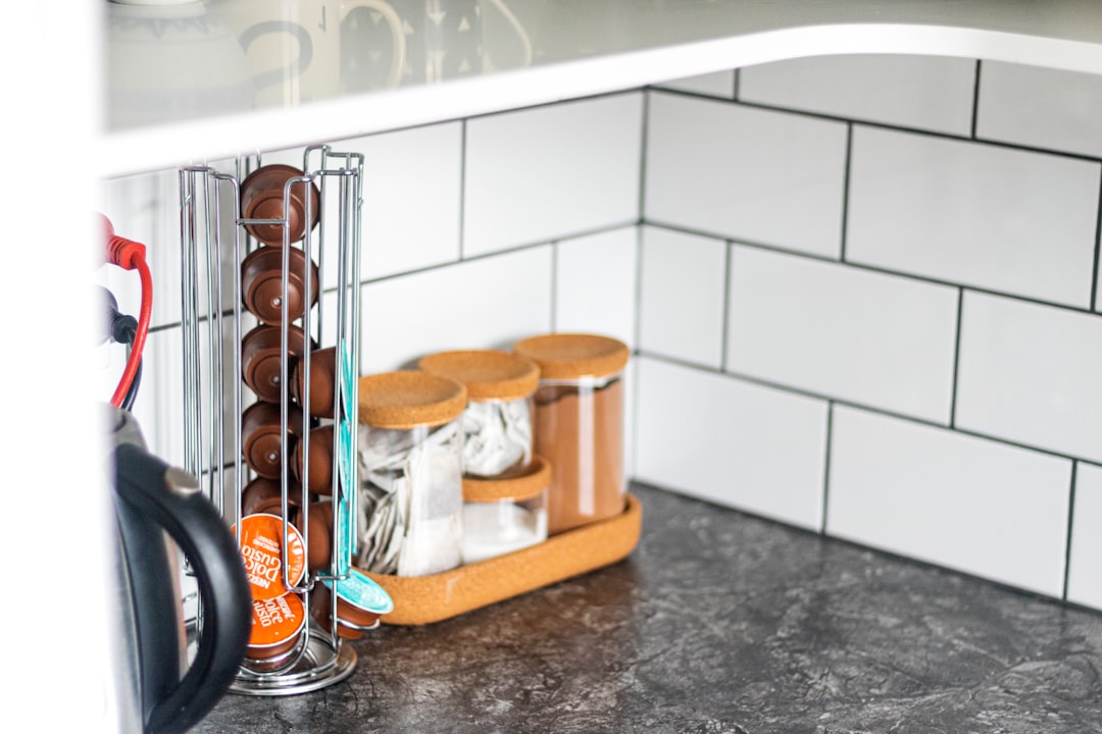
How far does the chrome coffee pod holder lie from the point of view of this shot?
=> The chrome coffee pod holder sits about 1.49 metres away.
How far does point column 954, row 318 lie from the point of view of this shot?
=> Point column 954, row 318 sits about 1.60 metres away.
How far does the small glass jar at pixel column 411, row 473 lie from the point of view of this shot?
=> The small glass jar at pixel column 411, row 473 sits about 1.47 metres away.
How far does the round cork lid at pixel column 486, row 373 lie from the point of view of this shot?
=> The round cork lid at pixel column 486, row 373 sits about 1.57 metres away.
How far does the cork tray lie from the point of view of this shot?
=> The cork tray sits about 1.55 metres away.
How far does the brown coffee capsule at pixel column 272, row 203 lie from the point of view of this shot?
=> The brown coffee capsule at pixel column 272, row 203 sits about 1.35 metres away.
